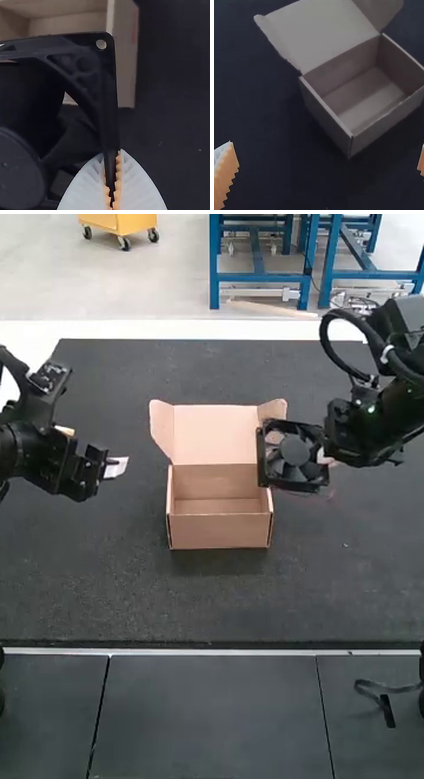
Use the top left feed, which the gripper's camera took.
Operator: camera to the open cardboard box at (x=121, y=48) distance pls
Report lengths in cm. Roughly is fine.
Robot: approximately 26 cm
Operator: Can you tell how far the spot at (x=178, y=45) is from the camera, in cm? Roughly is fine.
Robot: approximately 31 cm
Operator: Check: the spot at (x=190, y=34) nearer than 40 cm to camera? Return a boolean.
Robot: true
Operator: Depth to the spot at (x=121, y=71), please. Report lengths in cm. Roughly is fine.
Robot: approximately 27 cm
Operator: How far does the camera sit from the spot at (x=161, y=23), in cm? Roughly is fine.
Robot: approximately 32 cm
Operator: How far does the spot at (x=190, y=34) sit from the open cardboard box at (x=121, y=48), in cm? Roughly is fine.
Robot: approximately 10 cm
